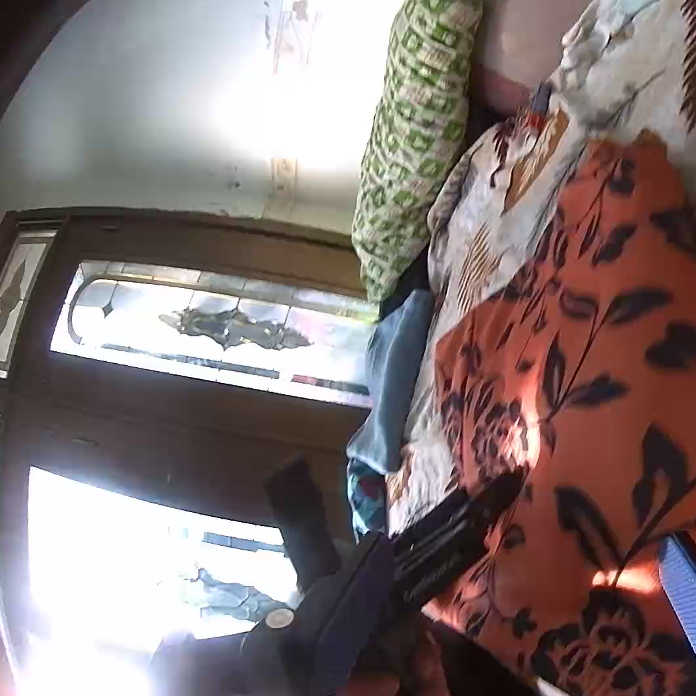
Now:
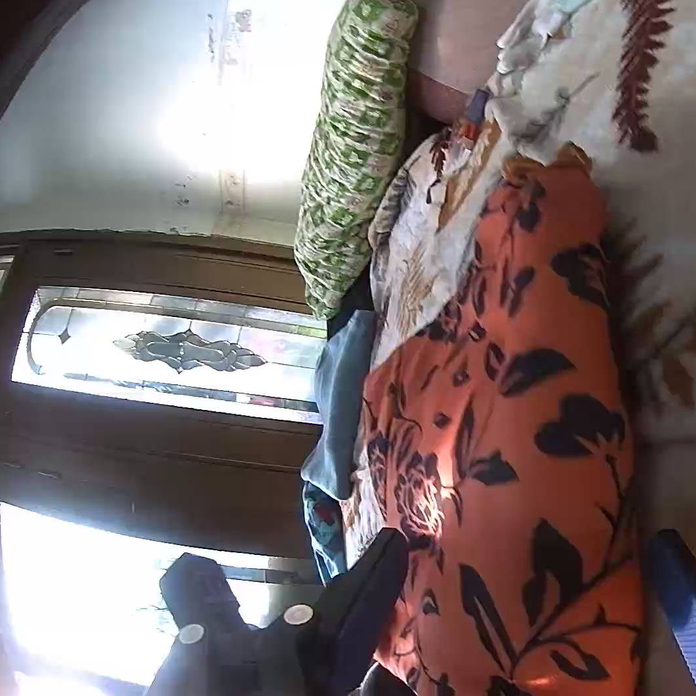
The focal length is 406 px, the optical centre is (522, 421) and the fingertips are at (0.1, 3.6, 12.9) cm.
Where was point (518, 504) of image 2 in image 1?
[627, 415]
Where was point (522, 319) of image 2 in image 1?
[624, 264]
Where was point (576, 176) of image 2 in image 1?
[656, 155]
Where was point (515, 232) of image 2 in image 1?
[605, 197]
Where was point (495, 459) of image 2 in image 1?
[599, 382]
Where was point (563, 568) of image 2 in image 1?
[672, 466]
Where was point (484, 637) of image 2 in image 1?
[586, 550]
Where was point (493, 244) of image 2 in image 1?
[580, 207]
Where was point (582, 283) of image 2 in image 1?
[675, 237]
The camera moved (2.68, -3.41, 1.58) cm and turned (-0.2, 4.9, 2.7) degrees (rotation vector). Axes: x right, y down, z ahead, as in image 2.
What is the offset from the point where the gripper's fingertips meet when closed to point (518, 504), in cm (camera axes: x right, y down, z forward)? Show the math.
Match in image 1: (627, 415)
Lens distortion: small
Corrected for the turn = (627, 415) rotated by (0.2, -4.9, -2.7) degrees = (590, 410)
Disparity in y = 410 - 504 = -94 px
Pixels from centre = 410 - 421 = -11 px
Depth = (focal length * move down - pixels from centre * move ahead) / disparity = (406 * (-3.41) - (-11) * 1.58) / (-94) = (-1384.46 - (-17.38)) / (-94) = -1367.08 / (-94) = 14.5 cm
Right of the camera = (x - centre x) * depth / focal length = (518 - 522) * 14.5 / 406 = -0.1 cm
Down from the camera = (y - centre y) * depth / focal length = (504 - 421) * 14.5 / 406 = 3.0 cm
From the fingertips = (right, down, depth) - fingertips = (-0.1, 3.0, 14.5) - (0.1, 3.6, 12.9) = (-0.2, -0.6, 1.6) cm
If I closed now, would that point be between the fingertips? no
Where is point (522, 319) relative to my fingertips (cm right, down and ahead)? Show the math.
Match in image 1: (624, 264)
Lens distortion: too large to triangulate
Estimated depth ~ 15.1 cm
Right of the camera = (x - centre x) * depth / focal length = (522 - 522) * 15.1 / 406 = 0.0 cm
Down from the camera = (y - centre y) * depth / focal length = (319 - 421) * 15.1 / 406 = -3.8 cm
From the fingertips = (right, down, depth) - fingertips = (0.0, -3.8, 15.1) - (0.1, 3.6, 12.9) = (-0.1, -7.4, 2.2) cm
If I closed now, would that point be between the fingertips? no
